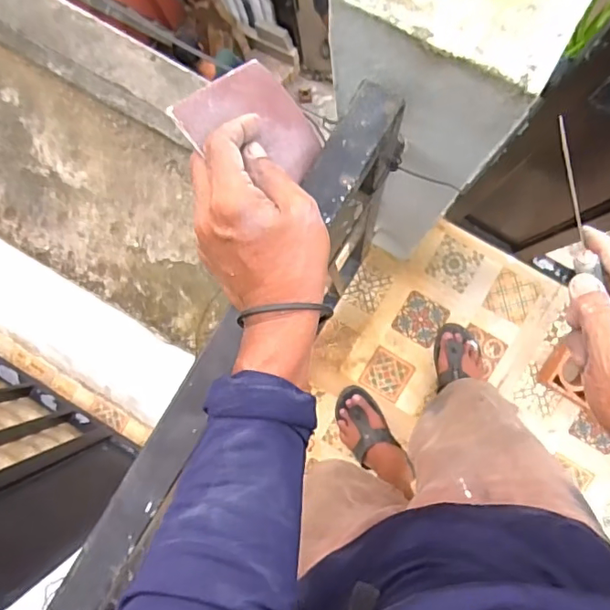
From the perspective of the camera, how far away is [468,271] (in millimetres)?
1301

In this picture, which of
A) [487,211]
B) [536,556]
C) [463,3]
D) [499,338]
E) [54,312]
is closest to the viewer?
[463,3]

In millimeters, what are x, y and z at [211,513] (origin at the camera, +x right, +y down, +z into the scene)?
(-54, 120, 303)

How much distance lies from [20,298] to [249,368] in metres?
1.777

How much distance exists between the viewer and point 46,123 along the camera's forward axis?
7.334 feet

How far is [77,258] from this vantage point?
2206 mm

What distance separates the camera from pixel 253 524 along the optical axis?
303 mm

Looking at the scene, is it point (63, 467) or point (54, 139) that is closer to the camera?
point (63, 467)

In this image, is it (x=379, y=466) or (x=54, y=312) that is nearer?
(x=379, y=466)

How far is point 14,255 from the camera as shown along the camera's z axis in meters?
2.060

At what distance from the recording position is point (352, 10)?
14.99 inches

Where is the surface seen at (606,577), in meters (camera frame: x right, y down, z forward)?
(0.248, 0.224, 0.432)

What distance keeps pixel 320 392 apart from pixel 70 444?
0.578m

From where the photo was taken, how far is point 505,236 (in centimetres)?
116.2

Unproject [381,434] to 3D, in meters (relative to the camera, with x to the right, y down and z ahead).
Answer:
(0.180, 0.305, 1.239)

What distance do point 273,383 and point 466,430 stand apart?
481mm

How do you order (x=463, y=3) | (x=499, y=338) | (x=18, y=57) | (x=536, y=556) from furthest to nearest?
1. (x=18, y=57)
2. (x=499, y=338)
3. (x=536, y=556)
4. (x=463, y=3)

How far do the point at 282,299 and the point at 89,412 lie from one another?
1.181 m

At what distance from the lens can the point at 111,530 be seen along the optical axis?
1.305ft

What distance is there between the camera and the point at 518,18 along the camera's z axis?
0.362m

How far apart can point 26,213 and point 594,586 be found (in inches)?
93.06

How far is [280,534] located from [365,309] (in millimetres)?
1032
